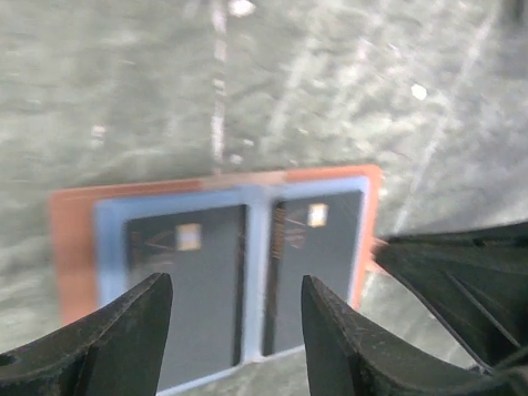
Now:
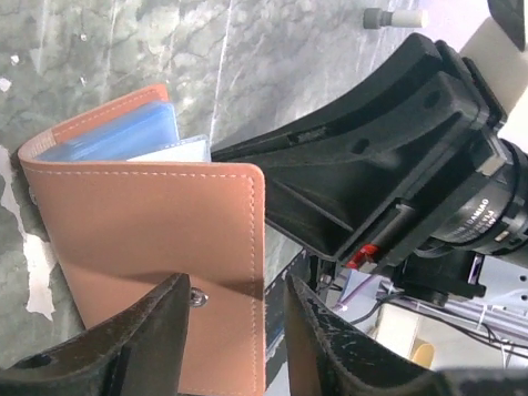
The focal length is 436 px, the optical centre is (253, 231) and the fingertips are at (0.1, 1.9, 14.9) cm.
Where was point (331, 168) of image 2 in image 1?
[507, 276]
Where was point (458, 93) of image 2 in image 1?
out of view
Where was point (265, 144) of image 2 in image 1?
[448, 241]
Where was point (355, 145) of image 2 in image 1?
out of view
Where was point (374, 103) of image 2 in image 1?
out of view
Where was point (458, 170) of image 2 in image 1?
out of view
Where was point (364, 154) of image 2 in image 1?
out of view
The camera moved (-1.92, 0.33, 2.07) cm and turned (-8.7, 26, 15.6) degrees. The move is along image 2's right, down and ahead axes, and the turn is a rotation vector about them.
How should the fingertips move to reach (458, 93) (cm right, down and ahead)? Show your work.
Same point in image 1: out of view, so can't triangulate
Depth ~ 15.9 cm
Right of the camera = (x - centre x) * depth / focal length = (458 - 253) * 15.9 / 436 = 7.5 cm
Down from the camera = (y - centre y) * depth / focal length = (93 - 231) * 15.9 / 436 = -5.0 cm
From the fingertips = (right, down, depth) - fingertips = (7.5, -5.0, 15.9) - (0.1, 1.9, 14.9) = (7.4, -6.9, 1.0) cm
Between the fingers? no
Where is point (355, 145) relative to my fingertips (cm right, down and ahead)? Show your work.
Same point in image 1: out of view, so can't triangulate
Depth ~ 18.4 cm
Right of the camera = (x - centre x) * depth / focal length = (355 - 253) * 18.4 / 436 = 4.3 cm
Down from the camera = (y - centre y) * depth / focal length = (145 - 231) * 18.4 / 436 = -3.6 cm
From the fingertips = (right, down, depth) - fingertips = (4.3, -3.6, 18.4) - (0.1, 1.9, 14.9) = (4.2, -5.5, 3.5) cm
Between the fingers? no
